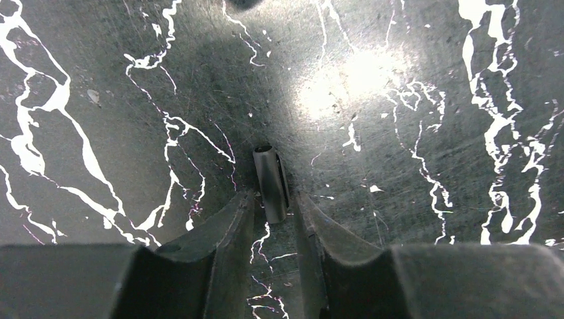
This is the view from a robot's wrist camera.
Ranking the small dark cap @ 271,183 and point 143,13 by distance from the camera, which comes out farther? -> The small dark cap @ 271,183
Ranking point 359,137 and point 225,14 by distance from the camera, which comes out farther? -> Point 359,137
the camera and point 533,184 more than 9 centimetres apart? Return a boolean. -> True
What distance separates point 400,171 from the camera? -> 16 centimetres
In this picture, how far from the camera is point 410,191? -> 17 centimetres
What's the camera's distance to point 497,187? -> 17 centimetres
